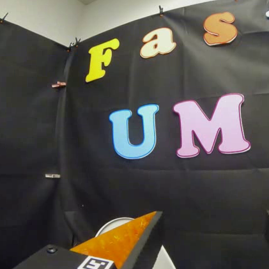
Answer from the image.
The surface at (172, 228) appears at a camera distance of 101 cm.
The image puts the surface at (141, 144) at a depth of 113 cm.
The surface at (109, 159) lies at roughly 125 cm from the camera.
Comparing the surface at (83, 67) and the surface at (193, 22), the more distant object is the surface at (83, 67).
